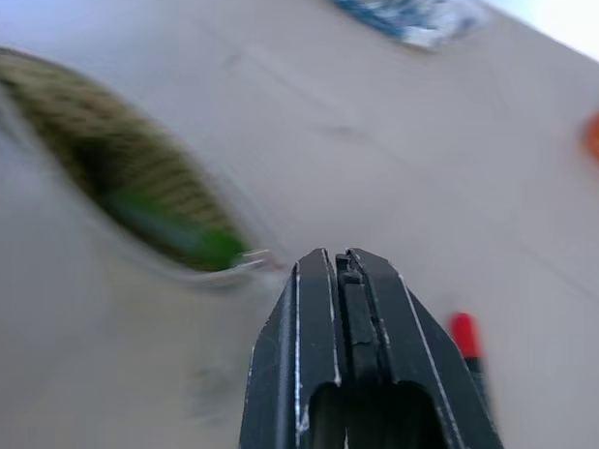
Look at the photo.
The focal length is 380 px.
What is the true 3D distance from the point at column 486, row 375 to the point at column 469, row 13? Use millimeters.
471 mm
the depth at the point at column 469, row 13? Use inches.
20.0 in
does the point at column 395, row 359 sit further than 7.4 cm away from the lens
No
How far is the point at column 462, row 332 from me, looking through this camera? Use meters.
0.269 m
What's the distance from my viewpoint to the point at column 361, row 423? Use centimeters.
6.1 cm
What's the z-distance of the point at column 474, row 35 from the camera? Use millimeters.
535 mm
